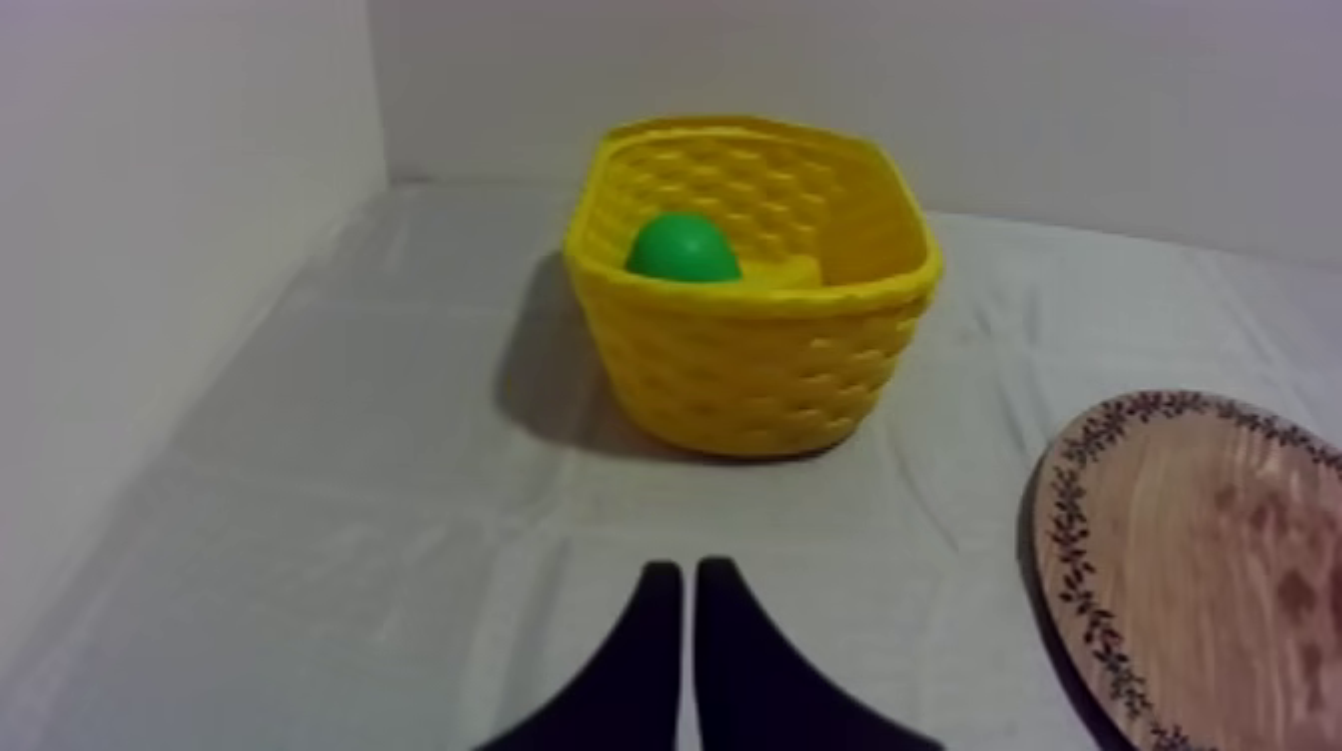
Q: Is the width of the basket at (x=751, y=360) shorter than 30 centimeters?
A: Yep.
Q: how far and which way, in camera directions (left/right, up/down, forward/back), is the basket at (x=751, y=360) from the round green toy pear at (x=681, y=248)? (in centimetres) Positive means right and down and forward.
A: (2.8, 6.6, -9.9)
